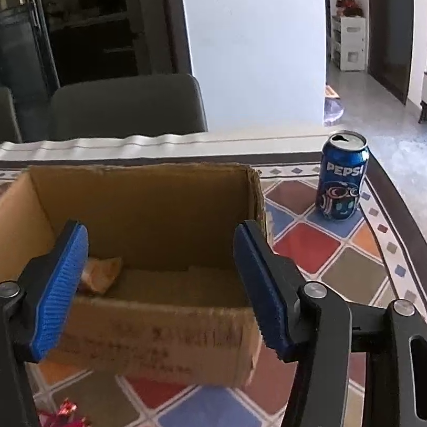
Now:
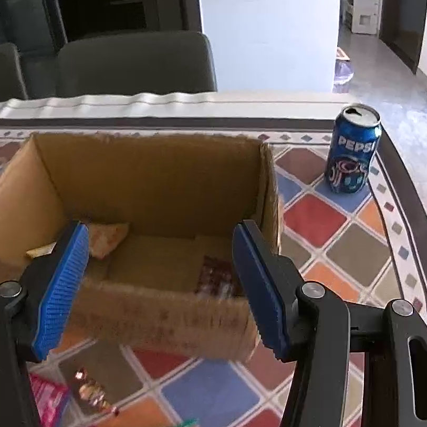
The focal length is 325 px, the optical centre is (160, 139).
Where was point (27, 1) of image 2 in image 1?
[21, 47]
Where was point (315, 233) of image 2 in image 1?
[310, 260]
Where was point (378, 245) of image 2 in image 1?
[374, 266]
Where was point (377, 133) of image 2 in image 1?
[364, 156]
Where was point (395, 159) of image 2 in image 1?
[385, 183]
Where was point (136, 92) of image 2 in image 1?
[128, 135]
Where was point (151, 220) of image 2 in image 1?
[144, 253]
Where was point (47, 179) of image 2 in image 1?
[41, 213]
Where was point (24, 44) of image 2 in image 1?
[18, 90]
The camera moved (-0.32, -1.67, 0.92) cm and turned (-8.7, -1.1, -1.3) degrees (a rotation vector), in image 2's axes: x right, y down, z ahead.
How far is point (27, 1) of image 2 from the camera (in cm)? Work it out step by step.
In image 1: (21, 47)
Lens distortion: too large to triangulate
Depth by eye ≈ 151.7 cm
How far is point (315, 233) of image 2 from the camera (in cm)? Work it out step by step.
In image 1: (310, 260)
Lens distortion: too large to triangulate
Depth by eye ≈ 34.2 cm
